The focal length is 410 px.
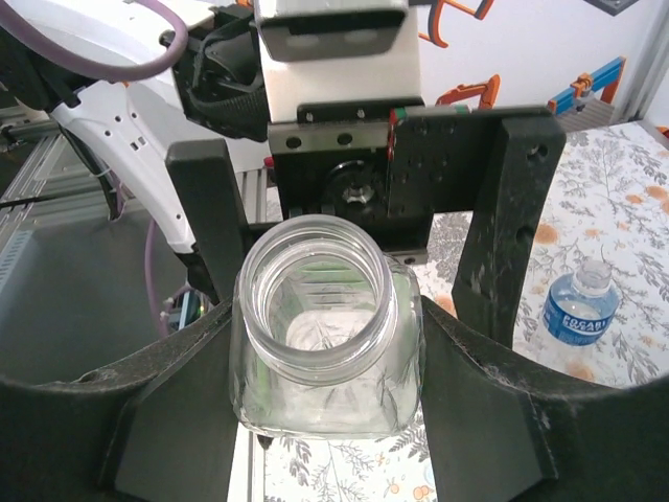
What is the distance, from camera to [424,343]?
118 mm

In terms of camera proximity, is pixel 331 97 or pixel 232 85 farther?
pixel 232 85

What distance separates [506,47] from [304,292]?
2.444 feet

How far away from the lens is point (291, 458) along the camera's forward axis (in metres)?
0.458

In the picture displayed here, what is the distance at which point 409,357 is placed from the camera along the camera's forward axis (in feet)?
0.383

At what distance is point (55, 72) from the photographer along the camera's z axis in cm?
36.5

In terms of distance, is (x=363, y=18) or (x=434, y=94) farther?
(x=434, y=94)

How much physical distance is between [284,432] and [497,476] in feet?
0.214

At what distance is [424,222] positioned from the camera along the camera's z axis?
7.82 inches

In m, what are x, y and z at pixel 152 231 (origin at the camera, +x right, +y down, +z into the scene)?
(-0.329, -0.032, 0.730)

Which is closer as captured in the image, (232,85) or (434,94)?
(232,85)

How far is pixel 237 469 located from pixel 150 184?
33.0 cm

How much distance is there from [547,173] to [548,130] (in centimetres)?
1.6

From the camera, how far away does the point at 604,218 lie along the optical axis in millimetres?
623

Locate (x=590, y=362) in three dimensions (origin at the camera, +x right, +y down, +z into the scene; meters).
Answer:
(0.300, 0.134, 0.482)

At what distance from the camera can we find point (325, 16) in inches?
4.45

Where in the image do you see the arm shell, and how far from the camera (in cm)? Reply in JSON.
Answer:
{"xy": [125, 126], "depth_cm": 41.5}

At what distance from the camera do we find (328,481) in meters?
0.437
